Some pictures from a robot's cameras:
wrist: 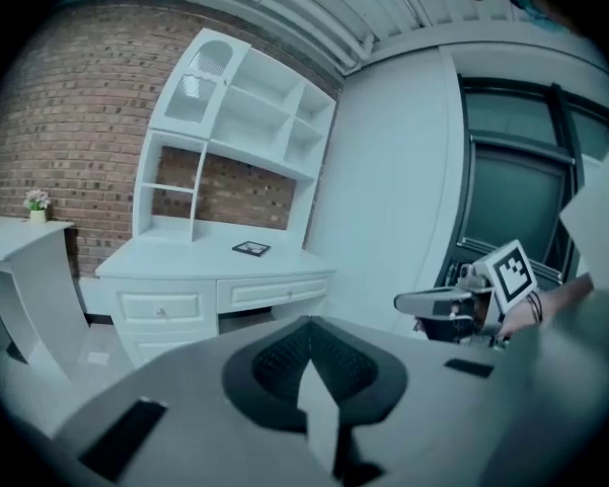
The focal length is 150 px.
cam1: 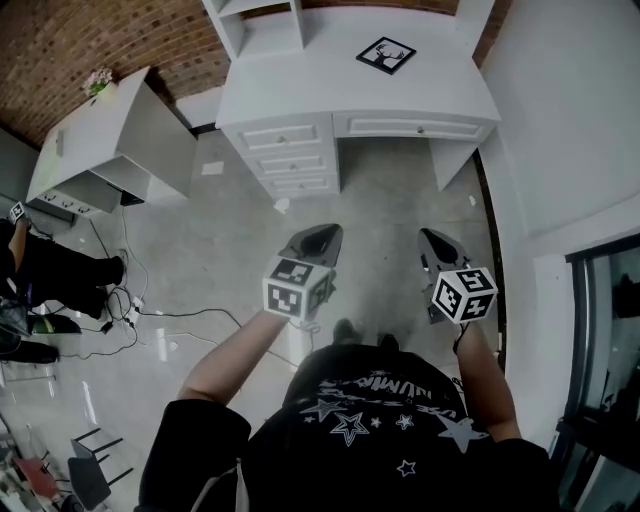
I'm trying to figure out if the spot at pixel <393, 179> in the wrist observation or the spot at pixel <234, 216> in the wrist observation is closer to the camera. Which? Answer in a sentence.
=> The spot at pixel <393, 179> in the wrist observation is the nearer one.
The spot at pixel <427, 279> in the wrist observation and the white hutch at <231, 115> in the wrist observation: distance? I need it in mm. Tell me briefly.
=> Roughly 1579 mm in a straight line.
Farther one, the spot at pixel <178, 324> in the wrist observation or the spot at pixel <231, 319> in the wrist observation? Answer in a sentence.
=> That would be the spot at pixel <231, 319> in the wrist observation.
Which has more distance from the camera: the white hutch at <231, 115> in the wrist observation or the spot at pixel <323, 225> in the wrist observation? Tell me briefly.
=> The spot at pixel <323, 225> in the wrist observation.
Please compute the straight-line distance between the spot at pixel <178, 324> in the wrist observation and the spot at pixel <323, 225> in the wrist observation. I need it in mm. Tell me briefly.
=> Estimated: 1221 mm.
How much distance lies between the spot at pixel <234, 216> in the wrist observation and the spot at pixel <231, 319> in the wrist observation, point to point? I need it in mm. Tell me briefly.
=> Roughly 859 mm.
